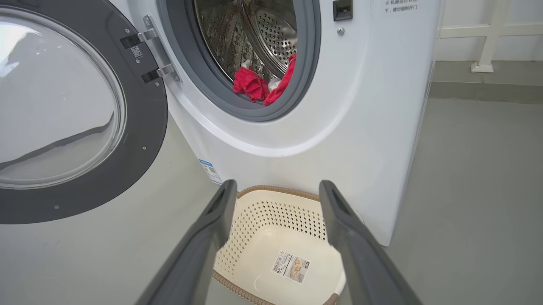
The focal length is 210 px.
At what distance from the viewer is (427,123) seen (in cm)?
72.0

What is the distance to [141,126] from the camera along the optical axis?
1.513 ft

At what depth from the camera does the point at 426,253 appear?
425mm

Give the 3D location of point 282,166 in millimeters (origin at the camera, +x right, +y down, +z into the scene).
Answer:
(30, 31, 460)

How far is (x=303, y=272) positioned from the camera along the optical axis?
450mm

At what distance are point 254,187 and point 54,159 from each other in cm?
40.0

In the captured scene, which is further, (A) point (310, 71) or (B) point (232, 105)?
(B) point (232, 105)

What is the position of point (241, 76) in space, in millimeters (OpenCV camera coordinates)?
(-64, -173, 469)

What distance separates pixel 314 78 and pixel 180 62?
307mm

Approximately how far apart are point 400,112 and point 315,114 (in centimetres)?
12.6

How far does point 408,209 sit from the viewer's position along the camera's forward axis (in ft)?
1.673

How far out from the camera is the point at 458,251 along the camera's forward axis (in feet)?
1.350

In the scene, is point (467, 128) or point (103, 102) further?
point (467, 128)

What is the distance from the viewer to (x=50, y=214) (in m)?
0.385

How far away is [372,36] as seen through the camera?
0.217 metres

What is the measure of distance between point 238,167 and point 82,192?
34.1cm

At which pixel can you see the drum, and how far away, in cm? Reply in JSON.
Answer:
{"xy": [271, 37], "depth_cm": 58.7}

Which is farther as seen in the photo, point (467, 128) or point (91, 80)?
point (467, 128)
